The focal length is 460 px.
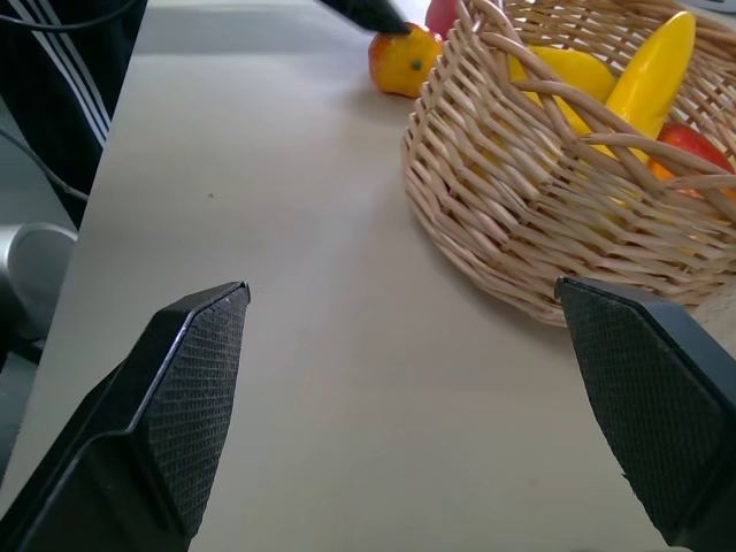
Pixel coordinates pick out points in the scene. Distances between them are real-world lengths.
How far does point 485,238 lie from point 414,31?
6.94 inches

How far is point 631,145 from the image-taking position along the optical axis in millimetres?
146

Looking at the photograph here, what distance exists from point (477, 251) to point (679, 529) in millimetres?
155

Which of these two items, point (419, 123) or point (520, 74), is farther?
point (419, 123)

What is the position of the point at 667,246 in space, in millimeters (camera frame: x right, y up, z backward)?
(114, 11, -168)

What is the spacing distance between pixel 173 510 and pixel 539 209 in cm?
16.6

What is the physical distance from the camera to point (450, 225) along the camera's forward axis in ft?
0.714

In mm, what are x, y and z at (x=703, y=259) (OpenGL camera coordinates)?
(129, 6, -168)

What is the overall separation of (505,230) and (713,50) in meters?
0.184

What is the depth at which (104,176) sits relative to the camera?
24.8cm

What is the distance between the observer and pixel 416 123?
0.790ft

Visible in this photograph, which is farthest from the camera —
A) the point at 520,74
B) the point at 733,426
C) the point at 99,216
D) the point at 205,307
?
the point at 99,216

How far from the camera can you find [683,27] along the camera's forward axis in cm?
24.5

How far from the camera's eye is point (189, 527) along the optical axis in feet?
0.221

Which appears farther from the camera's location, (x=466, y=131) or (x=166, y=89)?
(x=166, y=89)

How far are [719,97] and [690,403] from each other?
0.926 feet

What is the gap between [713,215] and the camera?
155 millimetres

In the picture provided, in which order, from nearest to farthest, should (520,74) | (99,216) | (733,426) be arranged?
(733,426), (520,74), (99,216)

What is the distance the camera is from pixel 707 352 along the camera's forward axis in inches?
2.52

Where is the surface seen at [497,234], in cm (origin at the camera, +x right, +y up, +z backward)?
(6.0, 1.8, -19.9)

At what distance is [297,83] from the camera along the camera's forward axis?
0.328 meters

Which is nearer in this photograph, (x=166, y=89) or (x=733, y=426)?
(x=733, y=426)

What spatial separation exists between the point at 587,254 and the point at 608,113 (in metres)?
0.058
